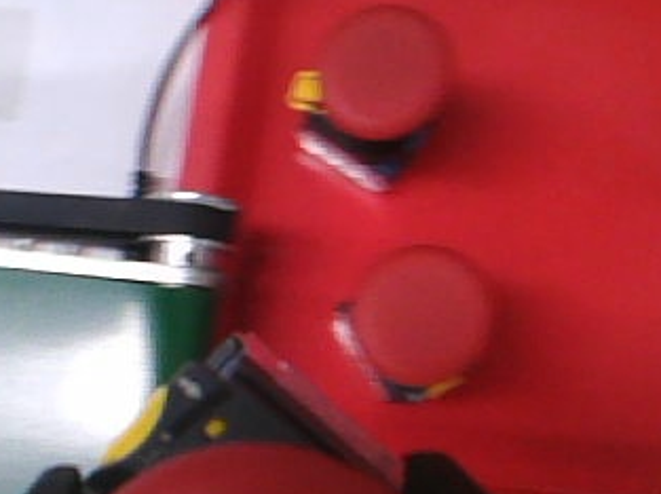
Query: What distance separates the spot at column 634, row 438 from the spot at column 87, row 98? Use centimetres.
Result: 21.7
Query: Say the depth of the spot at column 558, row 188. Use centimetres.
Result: 36.3
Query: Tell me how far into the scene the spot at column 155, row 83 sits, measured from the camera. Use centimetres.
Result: 36.4
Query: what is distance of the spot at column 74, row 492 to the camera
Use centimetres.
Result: 10.3
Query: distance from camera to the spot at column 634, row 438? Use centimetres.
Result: 34.9
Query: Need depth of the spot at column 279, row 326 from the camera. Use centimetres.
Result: 35.0
